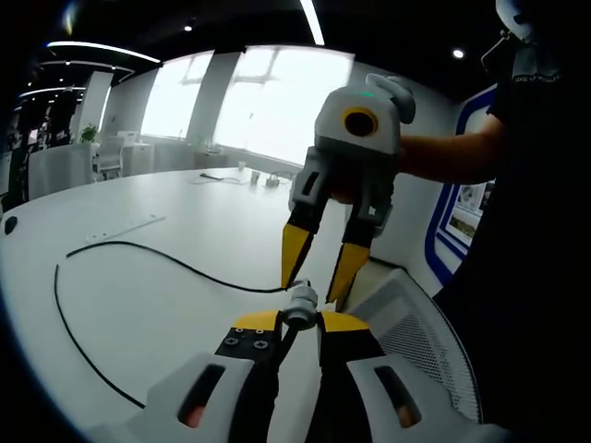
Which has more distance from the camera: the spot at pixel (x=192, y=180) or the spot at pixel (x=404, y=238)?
The spot at pixel (x=404, y=238)
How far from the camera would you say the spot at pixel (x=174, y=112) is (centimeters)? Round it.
285 cm
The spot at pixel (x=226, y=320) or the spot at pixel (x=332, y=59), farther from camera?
The spot at pixel (x=332, y=59)
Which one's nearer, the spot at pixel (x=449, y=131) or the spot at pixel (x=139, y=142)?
The spot at pixel (x=449, y=131)
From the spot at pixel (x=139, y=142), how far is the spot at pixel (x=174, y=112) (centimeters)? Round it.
93 cm
